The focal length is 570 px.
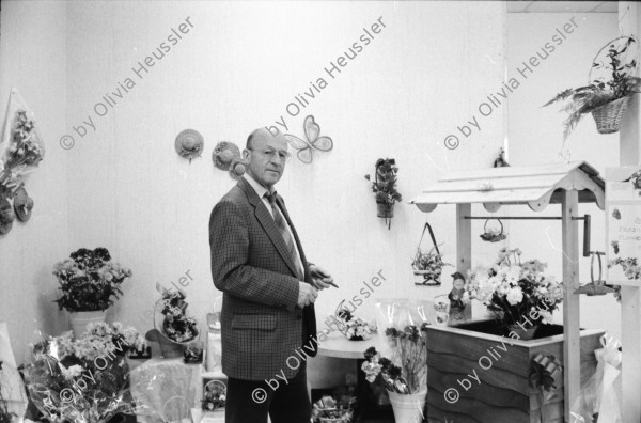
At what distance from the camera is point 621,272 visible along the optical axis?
2648 millimetres

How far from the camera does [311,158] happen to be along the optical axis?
15.4ft

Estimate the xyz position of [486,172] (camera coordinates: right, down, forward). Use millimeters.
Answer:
(872, -205, 3000)

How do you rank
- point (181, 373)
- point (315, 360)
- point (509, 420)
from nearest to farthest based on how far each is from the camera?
point (509, 420) < point (181, 373) < point (315, 360)

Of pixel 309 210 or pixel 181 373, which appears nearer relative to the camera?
pixel 181 373

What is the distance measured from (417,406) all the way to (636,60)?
2.28m

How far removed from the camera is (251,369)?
7.59 ft

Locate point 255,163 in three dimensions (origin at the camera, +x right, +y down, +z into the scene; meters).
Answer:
(-0.29, -0.21, 2.53)

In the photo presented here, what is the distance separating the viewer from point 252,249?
242 centimetres

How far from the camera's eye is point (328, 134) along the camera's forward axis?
4.73 metres

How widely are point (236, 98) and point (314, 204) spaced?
3.52ft

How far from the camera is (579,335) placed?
8.63ft

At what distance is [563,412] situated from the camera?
2613 mm

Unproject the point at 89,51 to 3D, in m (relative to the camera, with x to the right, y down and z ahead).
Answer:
(-1.86, -1.29, 4.61)

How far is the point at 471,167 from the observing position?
488 cm

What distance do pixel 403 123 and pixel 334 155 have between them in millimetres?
644

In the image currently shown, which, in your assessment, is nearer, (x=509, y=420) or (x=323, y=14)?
(x=509, y=420)

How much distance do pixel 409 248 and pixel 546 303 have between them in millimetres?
2210

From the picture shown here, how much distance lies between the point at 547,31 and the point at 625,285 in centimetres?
324

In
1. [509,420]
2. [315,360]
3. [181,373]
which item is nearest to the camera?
[509,420]

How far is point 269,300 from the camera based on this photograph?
2.31 meters

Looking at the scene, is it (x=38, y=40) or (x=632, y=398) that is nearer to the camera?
(x=632, y=398)

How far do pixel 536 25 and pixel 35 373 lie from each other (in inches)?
190
